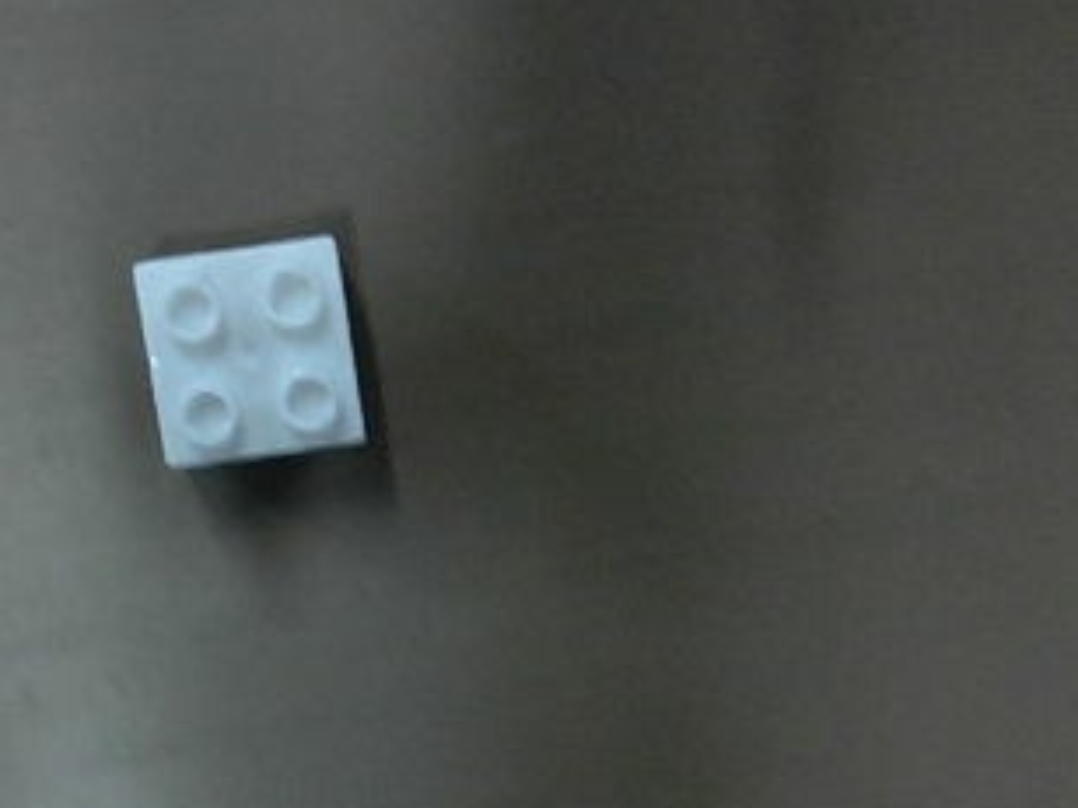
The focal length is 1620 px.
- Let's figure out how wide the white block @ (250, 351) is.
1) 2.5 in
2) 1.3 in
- 2) 1.3 in
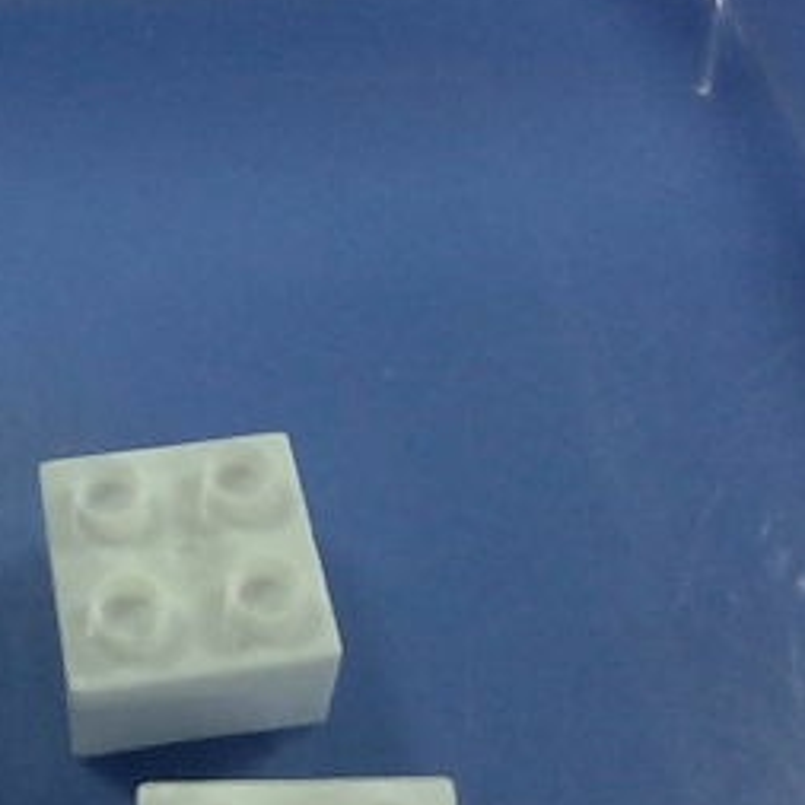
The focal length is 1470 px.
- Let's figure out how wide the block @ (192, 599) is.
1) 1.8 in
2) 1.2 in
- 2) 1.2 in
